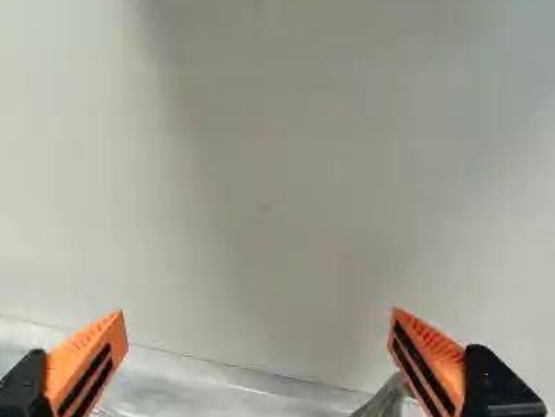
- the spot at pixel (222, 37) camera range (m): 0.226
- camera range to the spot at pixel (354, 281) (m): 0.286
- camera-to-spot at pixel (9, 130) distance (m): 0.287
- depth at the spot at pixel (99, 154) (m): 0.280
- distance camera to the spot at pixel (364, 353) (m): 0.319
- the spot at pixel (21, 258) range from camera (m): 0.357
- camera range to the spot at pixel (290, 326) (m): 0.323
